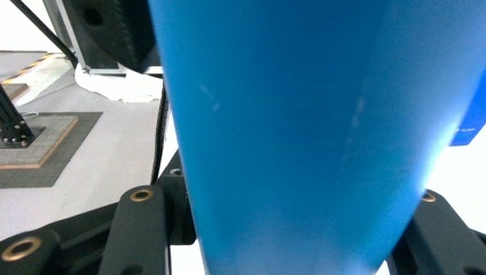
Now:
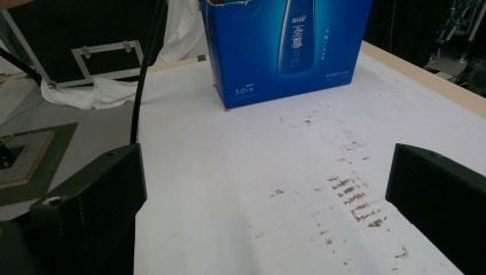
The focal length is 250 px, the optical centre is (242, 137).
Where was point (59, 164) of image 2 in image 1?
[74, 153]
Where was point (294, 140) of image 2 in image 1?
hidden
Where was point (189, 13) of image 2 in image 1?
hidden
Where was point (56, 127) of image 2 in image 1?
[81, 113]
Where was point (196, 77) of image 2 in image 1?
hidden
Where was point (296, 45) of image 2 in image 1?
hidden
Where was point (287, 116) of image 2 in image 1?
hidden
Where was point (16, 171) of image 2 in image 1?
[31, 153]
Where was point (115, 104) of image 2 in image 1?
[143, 100]
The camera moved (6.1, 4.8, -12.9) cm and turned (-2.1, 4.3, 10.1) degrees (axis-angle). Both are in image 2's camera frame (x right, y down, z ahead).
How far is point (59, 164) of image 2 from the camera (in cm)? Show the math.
Match in image 1: (74, 153)
Lens distortion: small
With the camera's turn undone = (74, 153) rotated by (2.1, -4.3, -10.1) degrees = (51, 177)
Shift in y = 177 − 164 = 13 px
Pixels from centre = 177 − 137 = 40 px
Depth = (focal length × move down − pixels from centre × move ahead) ÷ shift = (250 × 4.8 − 40 × (-12.9)) ÷ 13 = (1200 − (-516)) ÷ 13 = 1716 ÷ 13 = 132.0 cm
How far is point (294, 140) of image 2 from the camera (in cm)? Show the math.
Match in image 1: hidden, so can't triangulate
Estimated depth ≈ 35.8 cm
